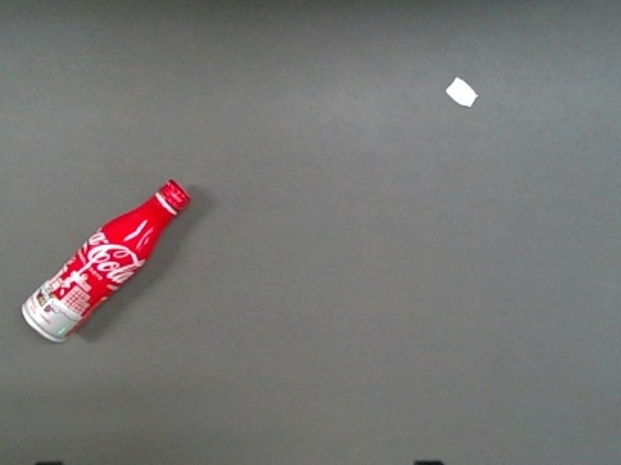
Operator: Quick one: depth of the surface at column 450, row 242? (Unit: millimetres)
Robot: About 604 millimetres
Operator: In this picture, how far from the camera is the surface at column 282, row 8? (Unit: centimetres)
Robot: About 58.2 centimetres
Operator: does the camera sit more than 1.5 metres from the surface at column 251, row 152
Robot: Nope
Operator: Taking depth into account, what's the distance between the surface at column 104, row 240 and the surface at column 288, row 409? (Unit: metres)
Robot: About 0.252 metres
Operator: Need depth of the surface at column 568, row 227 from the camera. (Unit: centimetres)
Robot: About 61.2 centimetres
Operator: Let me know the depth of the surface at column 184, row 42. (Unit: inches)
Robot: About 22.7 inches
